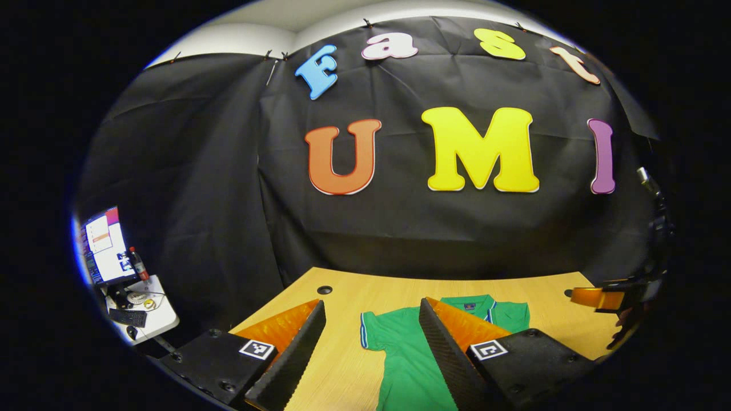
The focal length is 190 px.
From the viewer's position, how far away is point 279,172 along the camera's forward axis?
634mm

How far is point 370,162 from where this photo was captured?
54.7 centimetres

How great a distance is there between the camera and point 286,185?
638 mm

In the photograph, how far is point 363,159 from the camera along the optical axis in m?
0.549

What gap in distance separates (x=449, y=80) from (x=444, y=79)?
0.063 ft

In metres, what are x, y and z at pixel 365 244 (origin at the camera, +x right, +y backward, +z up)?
(0.000, -0.609, -0.146)

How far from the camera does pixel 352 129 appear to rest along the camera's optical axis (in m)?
0.533

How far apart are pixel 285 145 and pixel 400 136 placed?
1.398 feet

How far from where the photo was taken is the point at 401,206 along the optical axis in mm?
553

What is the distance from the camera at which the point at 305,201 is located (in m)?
0.629

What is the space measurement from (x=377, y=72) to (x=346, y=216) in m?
0.592

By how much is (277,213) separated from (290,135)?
359mm

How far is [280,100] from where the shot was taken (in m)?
0.570

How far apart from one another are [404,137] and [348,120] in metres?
0.198

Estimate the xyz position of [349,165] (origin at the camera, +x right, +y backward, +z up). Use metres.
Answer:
(-0.050, -0.567, 0.153)

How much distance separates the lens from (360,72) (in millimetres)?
472

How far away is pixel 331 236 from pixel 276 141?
474mm

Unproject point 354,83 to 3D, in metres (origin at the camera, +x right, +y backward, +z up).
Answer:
(-0.036, -0.490, 0.491)
